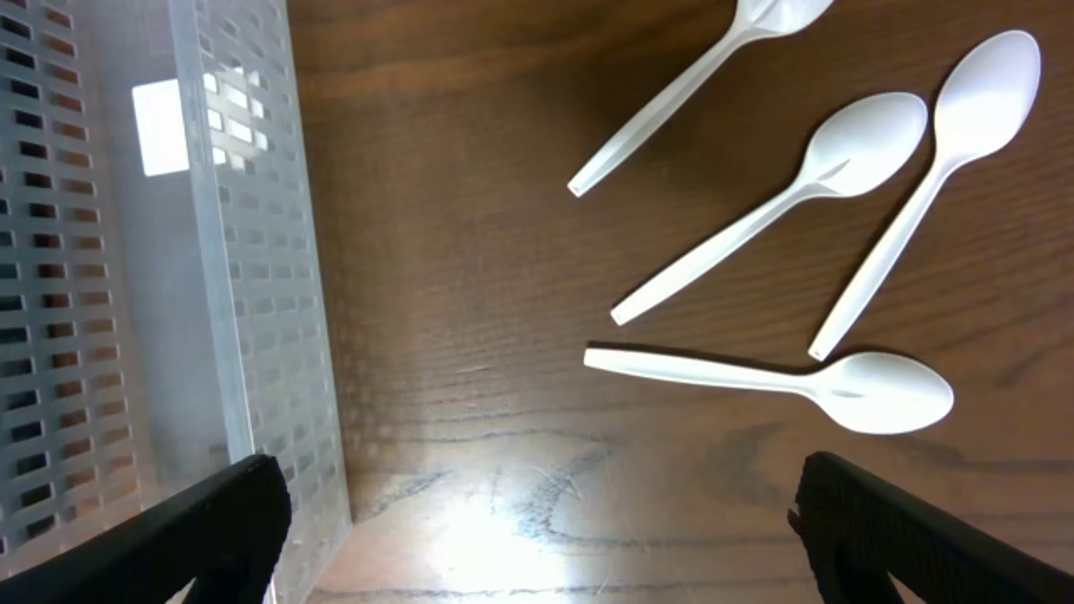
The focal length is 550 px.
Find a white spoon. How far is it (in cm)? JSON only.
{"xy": [990, 89], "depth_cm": 23.5}
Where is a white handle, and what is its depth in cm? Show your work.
Location: (875, 269)
Endpoints: (815, 356), (945, 166)
Span in pixels = √((945 - 815)² + (356 - 166)²) = 230 px
Real span ≈ 10.1 cm
Distance from the camera = focal length · real span / span in pixels = 550 · 10.1 / 230 = 24.2 cm
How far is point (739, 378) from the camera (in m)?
0.252
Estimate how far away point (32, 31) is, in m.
0.244
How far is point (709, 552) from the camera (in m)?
0.259
